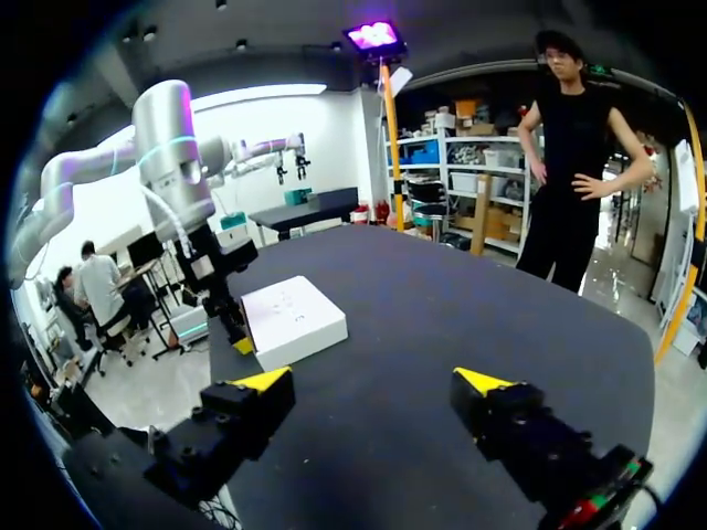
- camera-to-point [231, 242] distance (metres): 2.55
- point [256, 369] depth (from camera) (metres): 0.31
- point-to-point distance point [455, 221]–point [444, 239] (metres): 0.38
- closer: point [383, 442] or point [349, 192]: point [383, 442]
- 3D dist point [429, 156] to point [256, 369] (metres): 3.23
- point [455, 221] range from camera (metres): 2.84
